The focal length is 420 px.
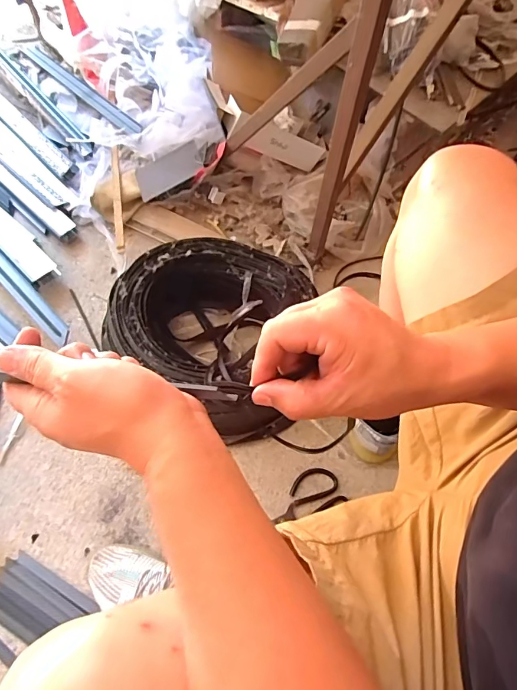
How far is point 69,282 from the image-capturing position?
3.217ft

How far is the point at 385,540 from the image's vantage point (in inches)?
16.16

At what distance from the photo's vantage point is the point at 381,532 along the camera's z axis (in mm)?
418

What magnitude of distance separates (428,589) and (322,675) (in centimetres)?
17.6

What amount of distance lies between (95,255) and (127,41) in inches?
27.17

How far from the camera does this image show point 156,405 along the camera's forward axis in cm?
27.0

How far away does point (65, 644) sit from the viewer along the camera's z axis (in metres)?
0.257

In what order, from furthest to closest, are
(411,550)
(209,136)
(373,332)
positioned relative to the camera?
(209,136) > (411,550) > (373,332)

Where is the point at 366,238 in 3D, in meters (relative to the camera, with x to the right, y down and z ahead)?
(0.260, -0.257, 1.025)

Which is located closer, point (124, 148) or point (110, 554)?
point (110, 554)

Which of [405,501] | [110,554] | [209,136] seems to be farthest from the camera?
[209,136]

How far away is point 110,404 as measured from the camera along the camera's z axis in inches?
10.40

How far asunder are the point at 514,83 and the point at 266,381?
1493 millimetres

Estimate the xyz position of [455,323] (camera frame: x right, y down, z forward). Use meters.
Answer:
(0.214, -0.023, 0.459)

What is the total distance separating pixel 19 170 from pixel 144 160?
0.312 m

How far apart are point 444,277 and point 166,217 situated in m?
0.748

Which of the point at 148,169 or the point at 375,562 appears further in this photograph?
the point at 148,169

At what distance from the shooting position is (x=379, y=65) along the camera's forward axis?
0.959 meters

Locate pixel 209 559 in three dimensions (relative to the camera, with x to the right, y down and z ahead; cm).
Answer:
(-2.7, 12.1, 23.8)

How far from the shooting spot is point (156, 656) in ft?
0.835

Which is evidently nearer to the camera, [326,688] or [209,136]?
[326,688]

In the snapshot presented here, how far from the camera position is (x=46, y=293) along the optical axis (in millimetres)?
960

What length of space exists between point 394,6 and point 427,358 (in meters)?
0.891
